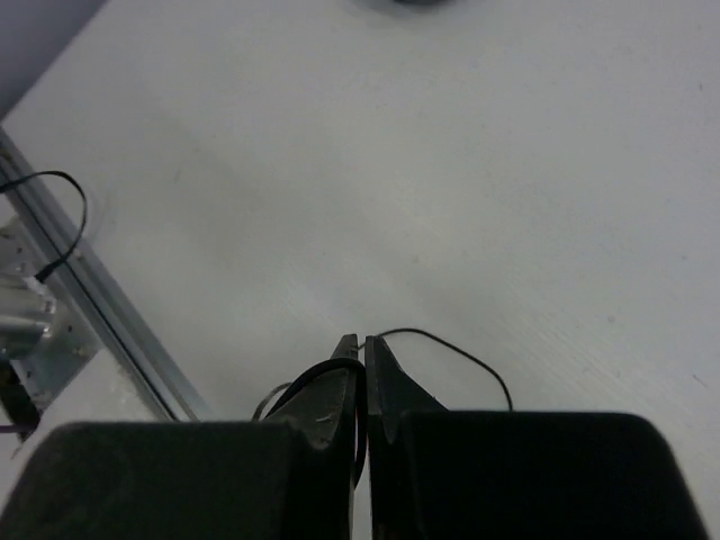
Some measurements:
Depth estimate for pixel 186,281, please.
Approximately 40.1 centimeters
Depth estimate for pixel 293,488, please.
Approximately 3.6 centimeters
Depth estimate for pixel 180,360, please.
Approximately 38.4 centimeters
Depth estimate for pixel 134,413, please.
Approximately 37.9 centimeters
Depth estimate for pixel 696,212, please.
Approximately 29.8 centimeters
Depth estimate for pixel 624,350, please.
Approximately 29.2 centimeters
